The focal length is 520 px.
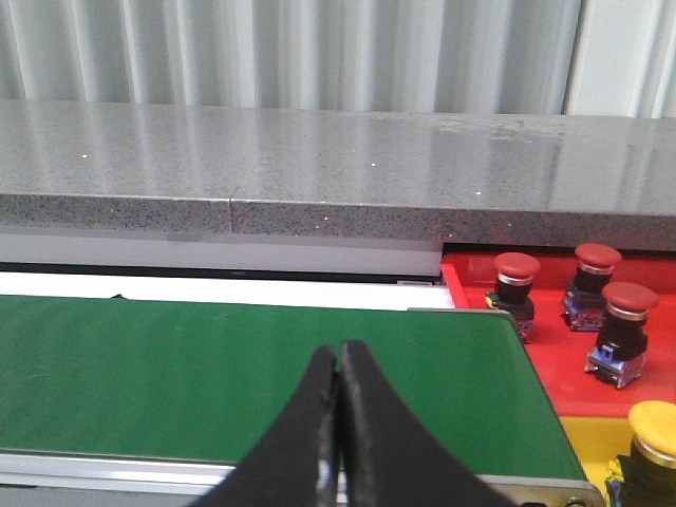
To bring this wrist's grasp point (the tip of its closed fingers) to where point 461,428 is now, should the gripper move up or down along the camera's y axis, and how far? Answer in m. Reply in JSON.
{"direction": "down", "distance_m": 0.064}

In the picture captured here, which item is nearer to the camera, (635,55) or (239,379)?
(239,379)

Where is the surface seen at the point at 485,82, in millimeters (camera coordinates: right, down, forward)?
(285, -317, 1034)

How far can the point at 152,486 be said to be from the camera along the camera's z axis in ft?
0.815

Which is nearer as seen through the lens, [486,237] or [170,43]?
[486,237]

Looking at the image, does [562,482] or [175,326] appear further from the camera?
[175,326]

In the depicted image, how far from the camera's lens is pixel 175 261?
56.8 centimetres

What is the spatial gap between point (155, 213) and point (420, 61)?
2.212 ft

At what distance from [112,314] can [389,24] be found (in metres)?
0.824

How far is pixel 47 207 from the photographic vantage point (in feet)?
1.764

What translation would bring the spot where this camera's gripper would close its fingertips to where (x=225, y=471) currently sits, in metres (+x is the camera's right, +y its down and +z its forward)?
(-0.055, 0.076, 0.127)

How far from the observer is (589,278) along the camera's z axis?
0.453m

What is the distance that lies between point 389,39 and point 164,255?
2.182ft

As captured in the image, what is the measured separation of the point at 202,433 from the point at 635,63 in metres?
1.024

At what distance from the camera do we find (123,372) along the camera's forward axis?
307 millimetres

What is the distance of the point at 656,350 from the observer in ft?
1.469

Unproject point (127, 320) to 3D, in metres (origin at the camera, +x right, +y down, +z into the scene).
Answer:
(-0.147, 0.054, 0.357)

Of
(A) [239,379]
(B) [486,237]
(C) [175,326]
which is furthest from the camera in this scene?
(B) [486,237]

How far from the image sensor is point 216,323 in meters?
0.355

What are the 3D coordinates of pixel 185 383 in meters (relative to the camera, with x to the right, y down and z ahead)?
(-0.090, 0.081, 0.298)

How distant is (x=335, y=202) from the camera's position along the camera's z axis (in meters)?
0.521

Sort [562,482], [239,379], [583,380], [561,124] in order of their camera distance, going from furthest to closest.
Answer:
[561,124] → [583,380] → [239,379] → [562,482]

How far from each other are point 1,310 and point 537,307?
0.454 metres

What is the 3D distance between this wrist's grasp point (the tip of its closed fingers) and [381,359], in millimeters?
208

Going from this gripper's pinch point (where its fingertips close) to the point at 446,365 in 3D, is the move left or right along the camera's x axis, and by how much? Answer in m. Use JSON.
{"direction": "right", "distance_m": 0.063}

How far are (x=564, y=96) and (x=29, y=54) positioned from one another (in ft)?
3.457

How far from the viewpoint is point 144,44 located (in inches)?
40.32
